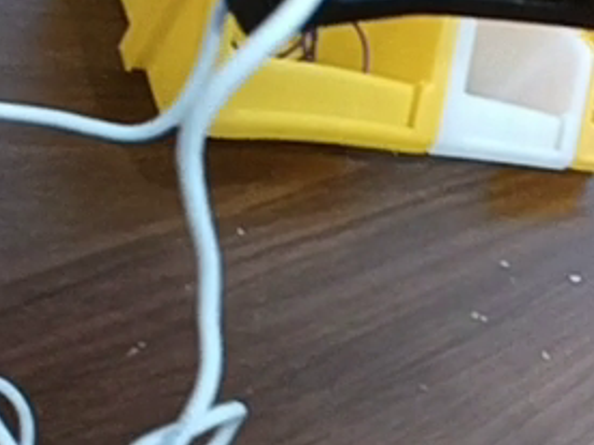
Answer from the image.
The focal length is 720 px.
(1) How far is the point at (343, 418) from where the picture was taken?
A: 0.372m B: 0.229m
Solution: B
(2) Judging from the image, how far is the point at (244, 280) from the point at (386, 360)?
A: 0.038m B: 0.059m
Solution: B
(3) what is distance of the point at (552, 33) to the camera
A: 0.196m B: 0.379m
Solution: B
(4) Quick one: depth of the point at (244, 280)?
A: 0.035m B: 0.067m C: 0.128m D: 0.243m
Solution: D
(5) Can you tell if the point at (500, 127) is closer to the camera than the point at (18, 41)?
A: No B: Yes
Solution: A
(6) Which is the closer of the two, the point at (386, 360) or the point at (91, 418)?
A: the point at (91, 418) B: the point at (386, 360)
Solution: A
